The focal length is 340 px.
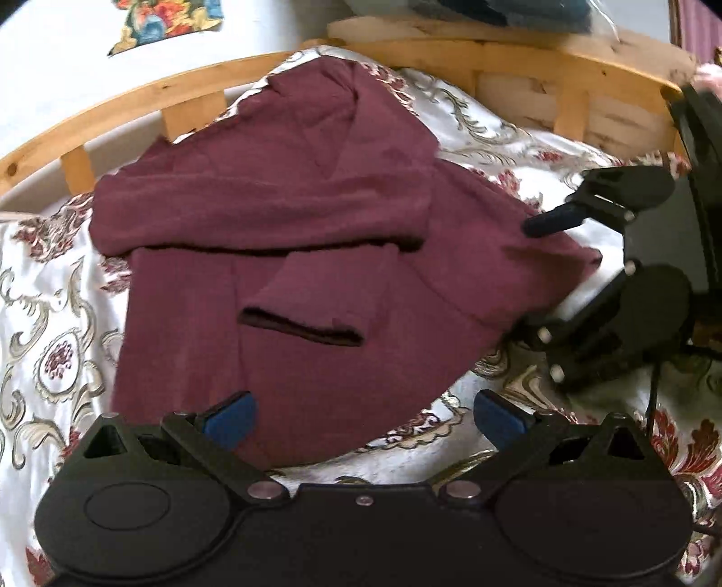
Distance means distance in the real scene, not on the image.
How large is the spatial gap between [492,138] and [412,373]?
14.87 inches

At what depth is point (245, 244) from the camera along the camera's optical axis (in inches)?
11.00

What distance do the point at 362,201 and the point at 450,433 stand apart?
209 millimetres

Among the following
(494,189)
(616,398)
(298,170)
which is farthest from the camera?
(298,170)

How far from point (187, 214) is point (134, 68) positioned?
41.4cm

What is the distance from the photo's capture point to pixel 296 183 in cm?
34.2

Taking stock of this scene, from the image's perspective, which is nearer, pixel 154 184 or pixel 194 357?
pixel 194 357

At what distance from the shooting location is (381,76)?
44.8cm

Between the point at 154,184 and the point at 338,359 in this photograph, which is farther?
the point at 154,184

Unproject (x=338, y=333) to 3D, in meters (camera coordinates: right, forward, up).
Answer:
(-0.017, 0.215, -0.015)

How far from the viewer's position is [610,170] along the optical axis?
175 mm

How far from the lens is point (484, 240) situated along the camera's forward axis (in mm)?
266

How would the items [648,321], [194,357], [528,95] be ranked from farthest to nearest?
[528,95], [194,357], [648,321]

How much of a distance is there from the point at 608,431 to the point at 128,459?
0.124m

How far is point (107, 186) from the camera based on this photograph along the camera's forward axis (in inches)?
12.42

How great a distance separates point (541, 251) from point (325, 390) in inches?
7.89

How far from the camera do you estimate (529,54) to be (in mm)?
340

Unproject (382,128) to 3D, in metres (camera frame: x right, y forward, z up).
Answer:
(0.021, 0.355, 0.215)

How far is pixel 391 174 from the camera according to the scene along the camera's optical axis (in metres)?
0.290

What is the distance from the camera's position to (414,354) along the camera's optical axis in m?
0.203

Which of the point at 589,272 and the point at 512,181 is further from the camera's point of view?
the point at 512,181

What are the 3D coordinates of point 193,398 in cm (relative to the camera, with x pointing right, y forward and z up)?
(-10.2, 17.7, -5.2)

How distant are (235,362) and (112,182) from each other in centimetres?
34.0
